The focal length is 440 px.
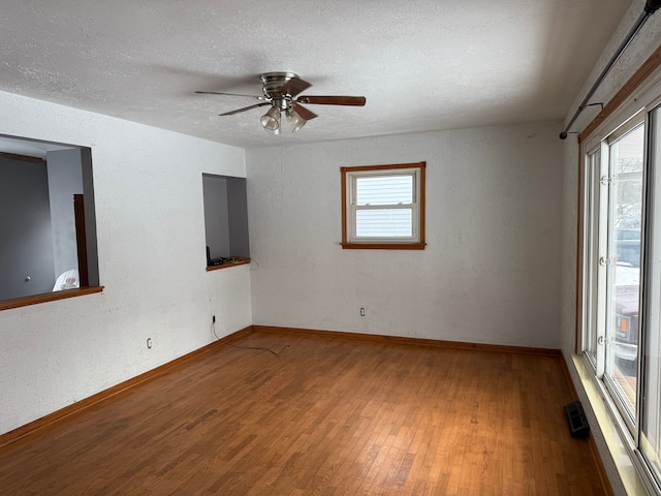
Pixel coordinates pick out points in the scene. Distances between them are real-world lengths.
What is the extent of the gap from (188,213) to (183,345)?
1.40m

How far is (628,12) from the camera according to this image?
1.93 m

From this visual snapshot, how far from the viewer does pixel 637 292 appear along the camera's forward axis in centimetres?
216

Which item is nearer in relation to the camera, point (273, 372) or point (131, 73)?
point (131, 73)

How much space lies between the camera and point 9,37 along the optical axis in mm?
2068

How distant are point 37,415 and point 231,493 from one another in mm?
1822

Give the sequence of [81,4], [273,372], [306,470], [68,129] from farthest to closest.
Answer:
[273,372] > [68,129] > [306,470] > [81,4]

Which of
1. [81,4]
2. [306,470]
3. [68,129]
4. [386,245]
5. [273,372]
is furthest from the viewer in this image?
[386,245]

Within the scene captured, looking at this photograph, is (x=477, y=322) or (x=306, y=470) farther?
(x=477, y=322)

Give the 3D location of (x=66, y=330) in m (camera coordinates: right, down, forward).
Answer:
(-2.06, 0.64, 3.40)

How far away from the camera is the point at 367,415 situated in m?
3.26

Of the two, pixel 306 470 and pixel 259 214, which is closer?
pixel 306 470

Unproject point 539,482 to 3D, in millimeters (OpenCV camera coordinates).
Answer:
(1148, 1284, 2395)

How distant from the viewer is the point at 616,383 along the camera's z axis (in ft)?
8.52

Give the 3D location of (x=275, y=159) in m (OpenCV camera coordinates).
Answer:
(-0.70, -1.12, 5.51)

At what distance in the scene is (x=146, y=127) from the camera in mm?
4121

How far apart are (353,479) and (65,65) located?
2.86 metres

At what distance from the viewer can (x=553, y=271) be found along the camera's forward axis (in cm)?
444

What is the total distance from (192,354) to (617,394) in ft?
12.6

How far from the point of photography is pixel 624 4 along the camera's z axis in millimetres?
1872

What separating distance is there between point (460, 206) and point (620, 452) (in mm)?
2983

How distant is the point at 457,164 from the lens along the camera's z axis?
469cm

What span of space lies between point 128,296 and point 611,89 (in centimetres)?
391
